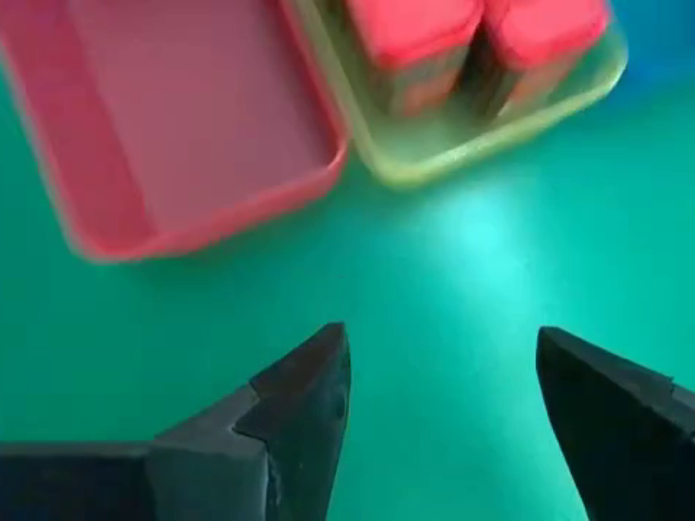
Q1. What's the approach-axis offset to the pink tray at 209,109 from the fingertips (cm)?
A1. 19.2 centimetres more.

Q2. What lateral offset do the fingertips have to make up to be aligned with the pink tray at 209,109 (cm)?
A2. About 12.4 centimetres left, I think.

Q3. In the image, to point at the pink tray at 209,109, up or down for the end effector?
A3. Shift up.

